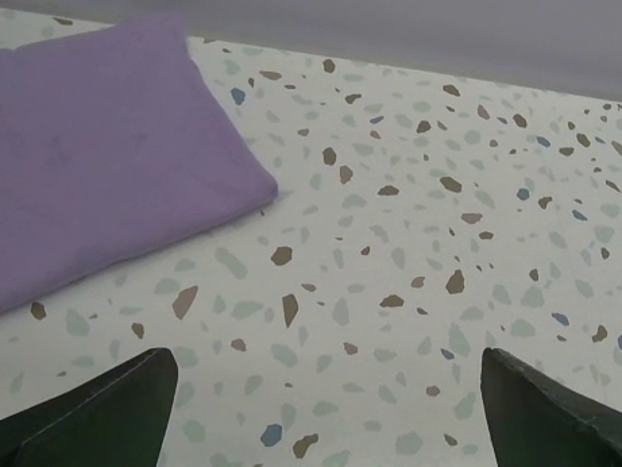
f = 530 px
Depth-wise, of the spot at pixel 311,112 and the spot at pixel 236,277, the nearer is the spot at pixel 236,277.
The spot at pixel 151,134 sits 424 mm from the camera.
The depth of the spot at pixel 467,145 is 502 mm.
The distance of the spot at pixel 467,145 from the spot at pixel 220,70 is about 243 mm.
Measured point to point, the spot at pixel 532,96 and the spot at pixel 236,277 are 381 mm apart.
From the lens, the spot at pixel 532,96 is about 558 mm away.
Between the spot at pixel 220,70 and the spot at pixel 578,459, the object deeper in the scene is the spot at pixel 220,70.
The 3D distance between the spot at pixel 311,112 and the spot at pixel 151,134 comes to 147 mm.
